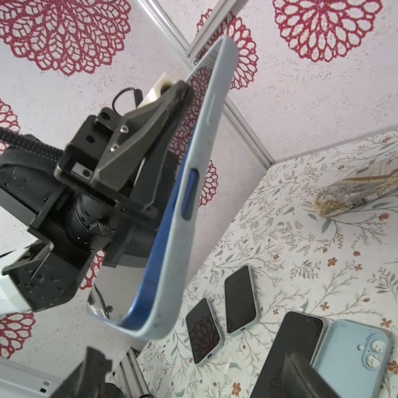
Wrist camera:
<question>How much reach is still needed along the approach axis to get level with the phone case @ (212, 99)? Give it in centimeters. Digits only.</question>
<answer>6.7</answer>
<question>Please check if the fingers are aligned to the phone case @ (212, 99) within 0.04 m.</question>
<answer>no</answer>
